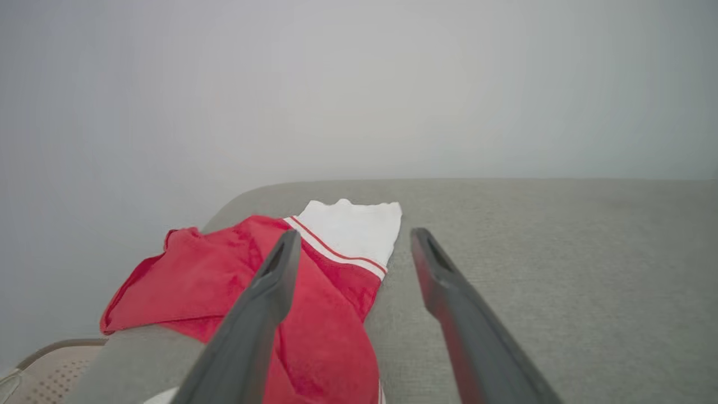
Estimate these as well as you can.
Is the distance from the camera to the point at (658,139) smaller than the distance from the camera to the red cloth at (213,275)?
no
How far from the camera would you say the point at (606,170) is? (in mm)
539 millimetres
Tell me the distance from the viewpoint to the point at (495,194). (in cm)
39.6 centimetres
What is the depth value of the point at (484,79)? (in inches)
18.3 inches
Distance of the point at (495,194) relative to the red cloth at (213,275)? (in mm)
367 millimetres
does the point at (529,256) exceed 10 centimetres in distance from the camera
yes
